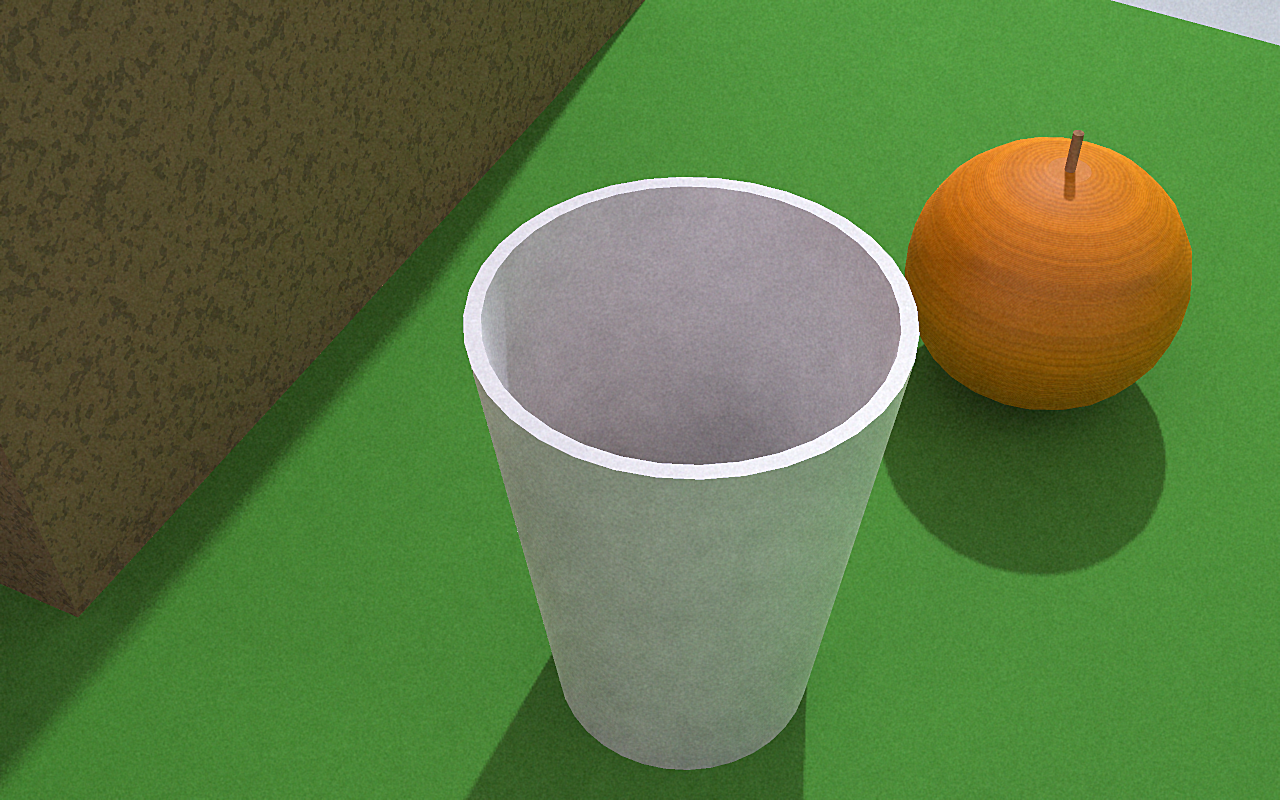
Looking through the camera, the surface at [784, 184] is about 45 centimeters away.
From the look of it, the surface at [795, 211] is 27 centimeters from the camera.
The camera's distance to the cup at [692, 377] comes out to 31 centimeters.
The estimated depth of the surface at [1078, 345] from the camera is 34 centimeters.
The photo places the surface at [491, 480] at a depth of 36 centimeters.
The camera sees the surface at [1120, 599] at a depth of 33 centimeters.
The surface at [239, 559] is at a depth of 34 centimeters.
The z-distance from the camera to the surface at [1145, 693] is 32 centimeters.
